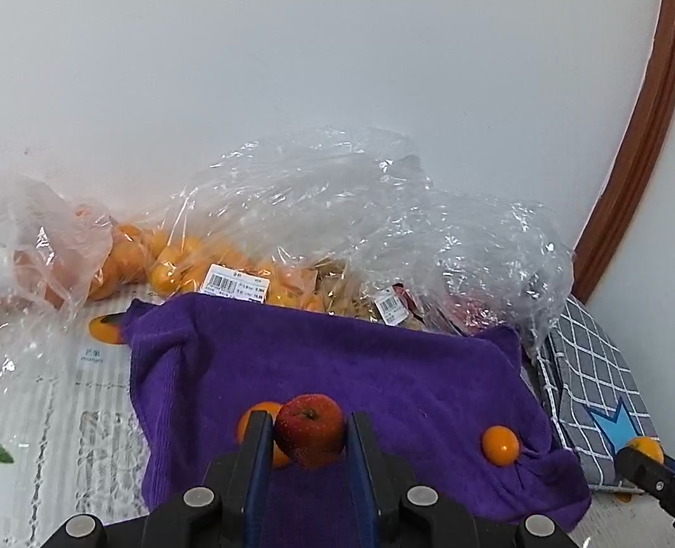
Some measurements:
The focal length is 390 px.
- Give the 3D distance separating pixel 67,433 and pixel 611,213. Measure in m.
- approximately 0.84 meters
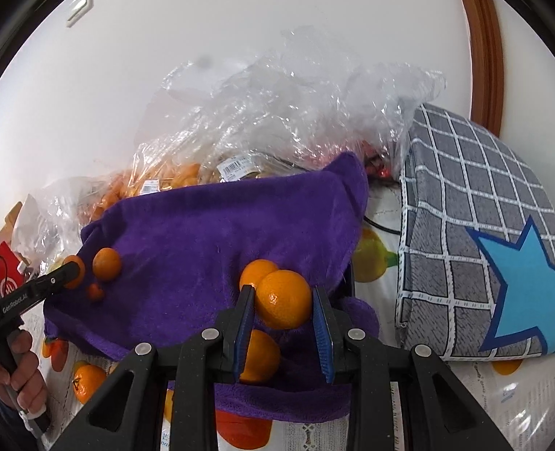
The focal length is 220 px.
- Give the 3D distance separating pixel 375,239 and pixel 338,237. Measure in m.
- approximately 0.06 meters
